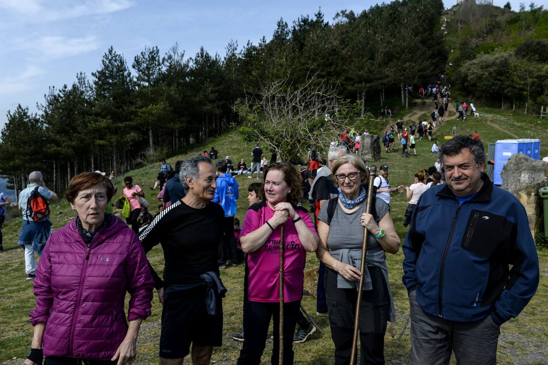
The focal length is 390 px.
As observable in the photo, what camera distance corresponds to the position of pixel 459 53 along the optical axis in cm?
5866

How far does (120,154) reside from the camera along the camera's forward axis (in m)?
52.8

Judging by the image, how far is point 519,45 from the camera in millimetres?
50375

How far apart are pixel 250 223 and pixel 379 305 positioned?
1149 millimetres

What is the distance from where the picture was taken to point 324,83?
4197 cm

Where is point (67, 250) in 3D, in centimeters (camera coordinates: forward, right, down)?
(238, -125, 41)

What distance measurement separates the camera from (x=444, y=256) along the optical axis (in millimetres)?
2465

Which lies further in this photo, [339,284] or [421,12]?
[421,12]

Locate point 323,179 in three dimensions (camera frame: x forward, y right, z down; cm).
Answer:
(532, 67, -4)

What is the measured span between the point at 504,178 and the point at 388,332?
8741 millimetres

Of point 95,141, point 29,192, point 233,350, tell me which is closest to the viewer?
point 233,350

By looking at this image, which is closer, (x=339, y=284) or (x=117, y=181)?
(x=339, y=284)

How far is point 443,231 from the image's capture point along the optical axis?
8.24ft

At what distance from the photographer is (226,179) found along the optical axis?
757 cm

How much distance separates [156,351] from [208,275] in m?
1.96

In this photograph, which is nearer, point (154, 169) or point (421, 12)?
point (154, 169)

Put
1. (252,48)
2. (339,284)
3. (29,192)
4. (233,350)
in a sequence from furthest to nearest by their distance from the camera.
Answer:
(252,48) → (29,192) → (233,350) → (339,284)

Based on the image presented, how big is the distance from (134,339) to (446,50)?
215 feet

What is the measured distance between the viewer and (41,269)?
239 cm

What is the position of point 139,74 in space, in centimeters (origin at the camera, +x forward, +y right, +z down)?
(4566, -1560, -1250)

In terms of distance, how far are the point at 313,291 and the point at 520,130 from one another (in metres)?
37.5

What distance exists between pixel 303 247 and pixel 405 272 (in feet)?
2.47

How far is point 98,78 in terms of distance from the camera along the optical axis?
43406 millimetres
